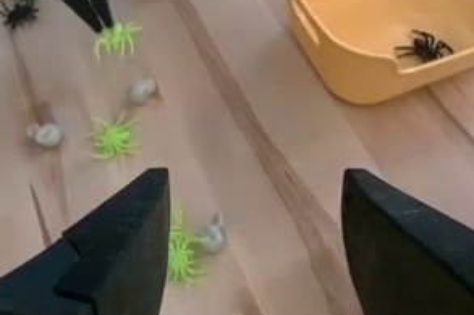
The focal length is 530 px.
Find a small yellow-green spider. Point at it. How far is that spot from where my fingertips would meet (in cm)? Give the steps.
Where the fingertips would meet: pixel (268, 197), depth ≈ 10.9 cm
Small yellow-green spider: pixel (114, 134), depth ≈ 30.1 cm
Forward = object depth - fingertip depth = 30.1 - 10.9 = 19.2 cm
Right of the fingertips ≈ -6.9 cm
Down from the fingertips ≈ -0.3 cm
Straight-line distance = √(forward² + right² + down²) = √(19.2² + (-6.9)² + (-0.3)²) = 20.4 cm
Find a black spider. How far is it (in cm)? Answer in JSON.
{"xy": [419, 49], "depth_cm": 31.1}
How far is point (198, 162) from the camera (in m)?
0.29
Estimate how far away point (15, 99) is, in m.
0.32
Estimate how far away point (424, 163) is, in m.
0.28
